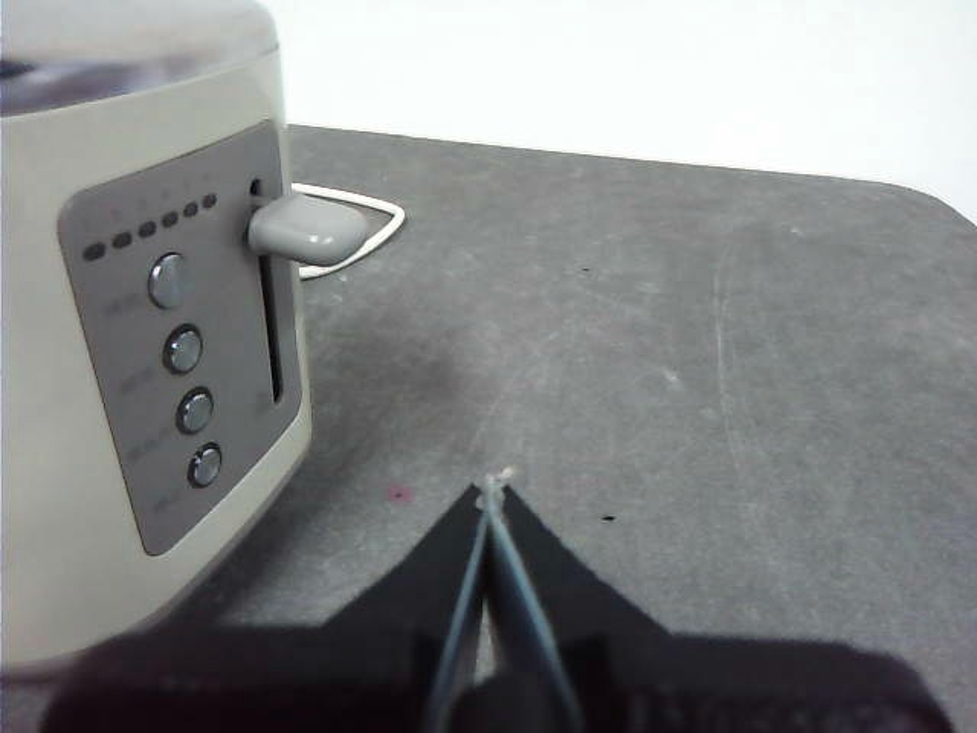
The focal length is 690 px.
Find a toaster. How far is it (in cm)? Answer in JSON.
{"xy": [157, 423], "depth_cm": 18.3}
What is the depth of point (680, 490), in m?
0.306
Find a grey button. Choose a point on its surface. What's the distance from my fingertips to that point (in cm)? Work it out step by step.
Where the fingertips would meet: at (500, 497), depth ≈ 13.4 cm
Grey button: at (205, 464), depth ≈ 20.6 cm
Ahead = object depth − fingertip depth = 20.6 − 13.4 = 7.2 cm
Right of the fingertips ≈ -8.8 cm
Down from the fingertips ≈ 0.4 cm
Straight-line distance = √(ahead² + right² + down²) = √(7.2² + (-8.8)² + 0.4²) = 11.4 cm
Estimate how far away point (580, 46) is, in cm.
66.8
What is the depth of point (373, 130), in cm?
72.6
